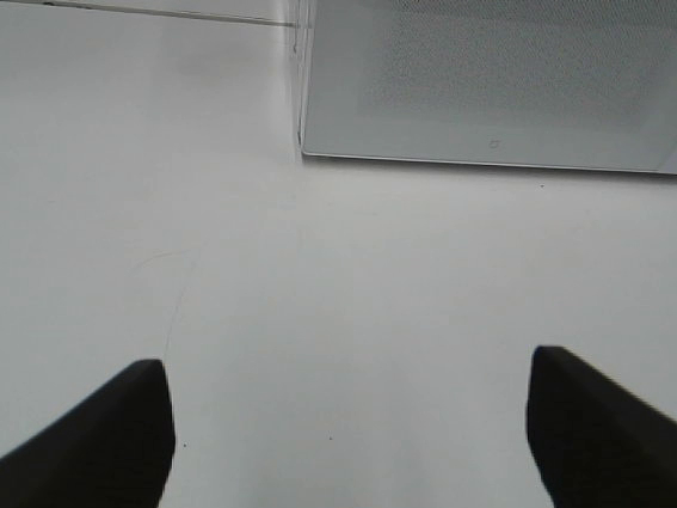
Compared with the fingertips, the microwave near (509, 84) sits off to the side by 5.2in right.
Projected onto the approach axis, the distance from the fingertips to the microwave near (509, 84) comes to 15.5in.
